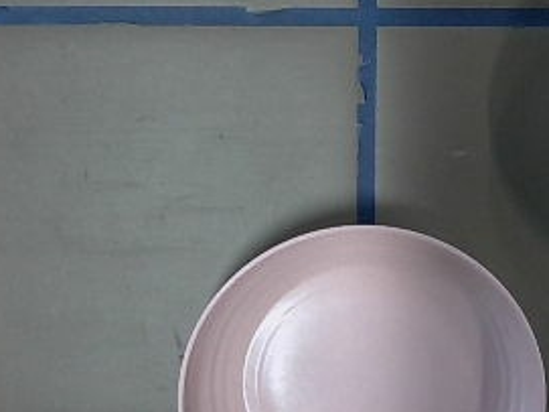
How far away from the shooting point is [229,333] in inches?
21.45

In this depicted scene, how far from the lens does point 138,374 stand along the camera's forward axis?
561 millimetres

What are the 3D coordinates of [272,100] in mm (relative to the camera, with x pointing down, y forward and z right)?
(-57, 513, -1)

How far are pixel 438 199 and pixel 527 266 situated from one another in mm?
64

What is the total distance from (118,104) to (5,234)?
9.7 cm

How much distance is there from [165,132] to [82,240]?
0.077 m

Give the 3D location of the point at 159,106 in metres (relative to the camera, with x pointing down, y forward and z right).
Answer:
(-0.054, 0.519, -0.062)

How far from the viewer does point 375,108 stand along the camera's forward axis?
0.508 m

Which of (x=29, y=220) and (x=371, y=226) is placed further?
(x=29, y=220)

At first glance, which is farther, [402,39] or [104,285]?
[104,285]

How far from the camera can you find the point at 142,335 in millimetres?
554

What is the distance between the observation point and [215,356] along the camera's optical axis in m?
0.545

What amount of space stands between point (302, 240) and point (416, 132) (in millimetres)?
86

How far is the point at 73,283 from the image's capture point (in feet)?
1.802

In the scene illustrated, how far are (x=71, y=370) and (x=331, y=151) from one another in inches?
7.66

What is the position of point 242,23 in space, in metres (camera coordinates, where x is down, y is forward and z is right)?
(-0.098, 0.503, -0.017)

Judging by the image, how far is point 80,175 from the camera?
1.750 ft

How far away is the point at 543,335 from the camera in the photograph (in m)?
0.532

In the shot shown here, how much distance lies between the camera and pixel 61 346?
56.0cm

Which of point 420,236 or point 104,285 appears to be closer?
point 420,236

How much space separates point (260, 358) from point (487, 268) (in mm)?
138
